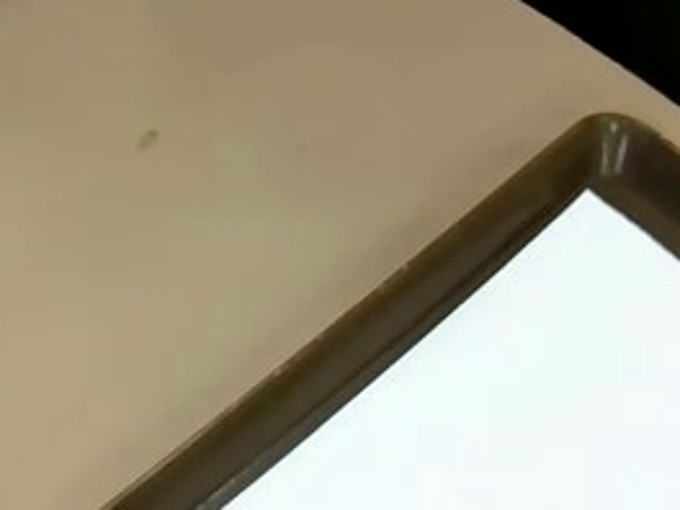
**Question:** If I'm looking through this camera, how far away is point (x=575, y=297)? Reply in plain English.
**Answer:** The camera sees point (x=575, y=297) at a depth of 18.3 in.

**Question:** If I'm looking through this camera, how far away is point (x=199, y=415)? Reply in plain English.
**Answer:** The camera sees point (x=199, y=415) at a depth of 18.4 in.

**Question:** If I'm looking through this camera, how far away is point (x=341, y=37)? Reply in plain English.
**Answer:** The camera sees point (x=341, y=37) at a depth of 23.3 in.

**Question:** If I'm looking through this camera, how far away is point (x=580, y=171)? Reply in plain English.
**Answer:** The camera sees point (x=580, y=171) at a depth of 19.5 in.

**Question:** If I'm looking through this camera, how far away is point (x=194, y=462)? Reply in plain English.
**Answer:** The camera sees point (x=194, y=462) at a depth of 16.8 in.

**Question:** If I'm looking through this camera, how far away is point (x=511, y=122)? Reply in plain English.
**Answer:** The camera sees point (x=511, y=122) at a depth of 21.1 in.

